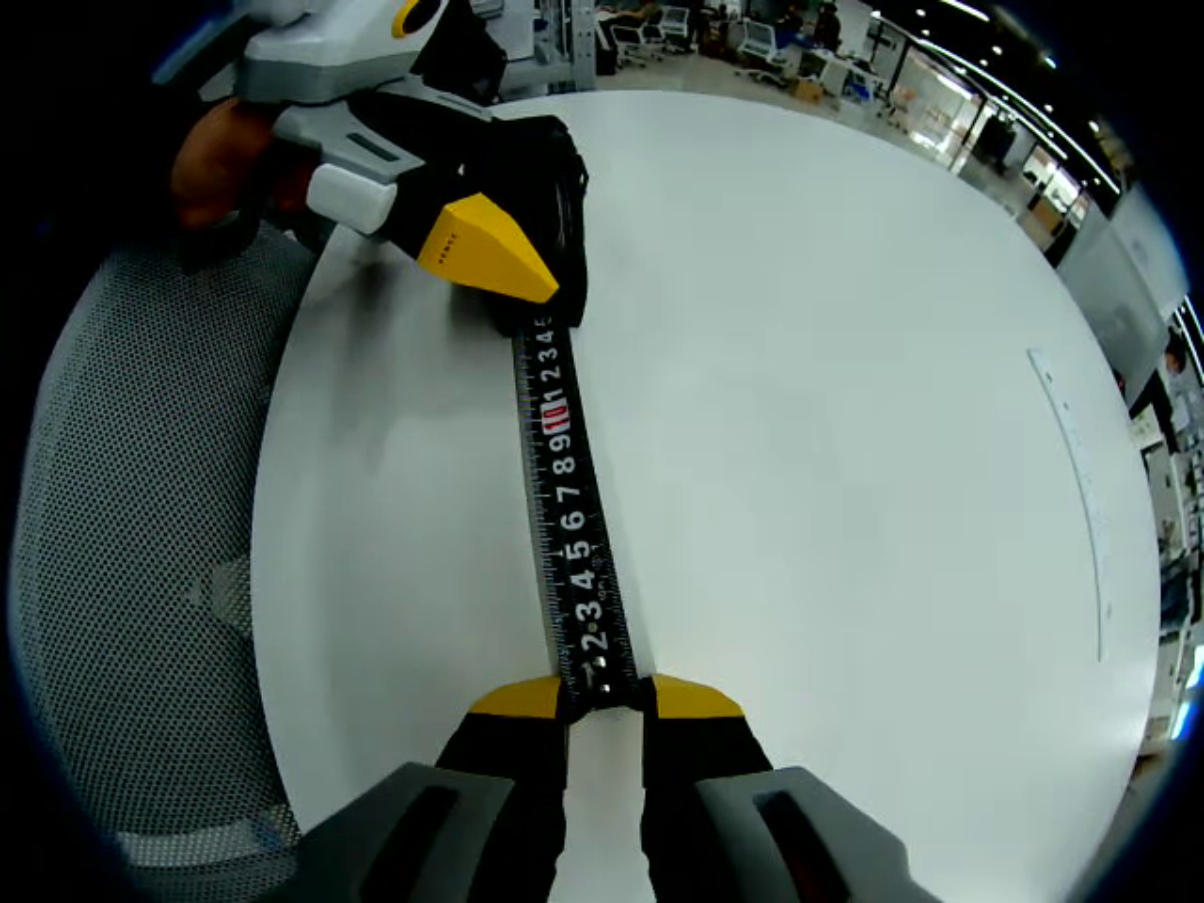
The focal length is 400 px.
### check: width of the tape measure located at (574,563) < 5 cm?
Yes

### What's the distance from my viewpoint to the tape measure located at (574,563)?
About 4.7 in.

